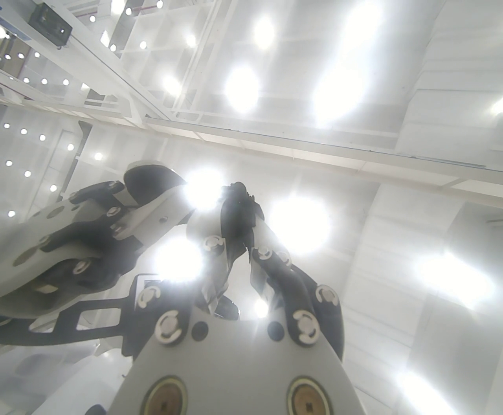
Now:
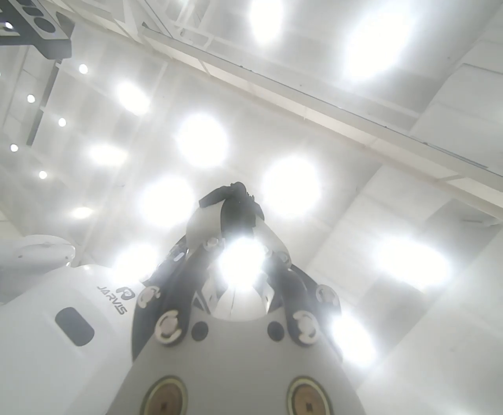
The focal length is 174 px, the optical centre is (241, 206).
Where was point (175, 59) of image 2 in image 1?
[174, 135]
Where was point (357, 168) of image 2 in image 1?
[357, 192]
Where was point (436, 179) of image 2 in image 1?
[440, 187]
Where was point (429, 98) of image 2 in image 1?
[400, 120]
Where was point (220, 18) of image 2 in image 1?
[206, 99]
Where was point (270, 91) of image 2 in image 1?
[258, 142]
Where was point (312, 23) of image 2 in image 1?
[281, 88]
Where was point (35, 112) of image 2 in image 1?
[56, 198]
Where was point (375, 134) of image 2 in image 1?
[363, 159]
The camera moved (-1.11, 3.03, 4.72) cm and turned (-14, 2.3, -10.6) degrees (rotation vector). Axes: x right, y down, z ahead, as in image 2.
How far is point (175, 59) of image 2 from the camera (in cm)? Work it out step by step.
In image 1: (174, 135)
Lens distortion: small
With the camera's turn undone = (174, 135) rotated by (14, -2.3, 10.6) degrees = (176, 62)
Disparity in y = 62 - 59 = 3 px, too small to triangulate
Estimated depth ≈ 688.6 cm
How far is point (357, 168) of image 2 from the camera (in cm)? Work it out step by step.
In image 1: (357, 192)
Lens distortion: small
With the camera's turn undone = (357, 192) rotated by (14, -2.3, 10.6) degrees = (356, 170)
Disparity in y = 170 - 168 = 2 px, too small to triangulate
Estimated depth ≈ 566.6 cm
